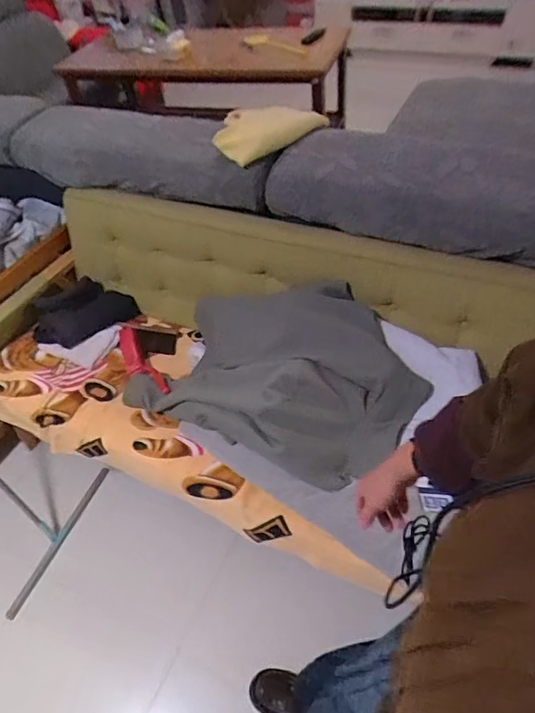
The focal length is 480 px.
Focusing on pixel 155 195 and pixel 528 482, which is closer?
pixel 528 482

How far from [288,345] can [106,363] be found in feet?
2.084

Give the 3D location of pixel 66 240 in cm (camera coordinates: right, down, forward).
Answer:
(-68.9, -39.7, 163.7)

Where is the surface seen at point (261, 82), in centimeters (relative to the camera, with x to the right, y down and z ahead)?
(-3.2, -142.5, 248.0)

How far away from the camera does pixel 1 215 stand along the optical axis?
62.18 inches

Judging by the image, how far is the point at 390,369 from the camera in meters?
1.140

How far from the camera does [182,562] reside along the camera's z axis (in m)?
1.590

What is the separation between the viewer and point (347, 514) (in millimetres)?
994

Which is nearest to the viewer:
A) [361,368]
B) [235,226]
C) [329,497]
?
[329,497]

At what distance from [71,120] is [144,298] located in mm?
566

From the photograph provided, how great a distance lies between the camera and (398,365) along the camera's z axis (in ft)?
3.758

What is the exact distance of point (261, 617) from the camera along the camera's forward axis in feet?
5.118

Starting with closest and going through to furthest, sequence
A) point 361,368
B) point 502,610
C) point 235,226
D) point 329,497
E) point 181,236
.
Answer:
point 502,610 → point 329,497 → point 361,368 → point 235,226 → point 181,236

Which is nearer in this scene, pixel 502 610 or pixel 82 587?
pixel 502 610

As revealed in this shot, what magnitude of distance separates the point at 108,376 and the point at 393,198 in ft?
3.128

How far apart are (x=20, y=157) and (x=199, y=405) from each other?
1.113 m

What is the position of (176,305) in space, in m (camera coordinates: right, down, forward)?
(-0.290, -0.164, 1.531)

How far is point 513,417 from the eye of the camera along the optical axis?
0.290 meters

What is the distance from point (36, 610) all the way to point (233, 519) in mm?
722

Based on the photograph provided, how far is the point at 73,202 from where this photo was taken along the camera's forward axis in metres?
1.560

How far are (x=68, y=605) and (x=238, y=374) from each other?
0.904 meters

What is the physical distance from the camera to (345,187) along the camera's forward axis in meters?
1.196
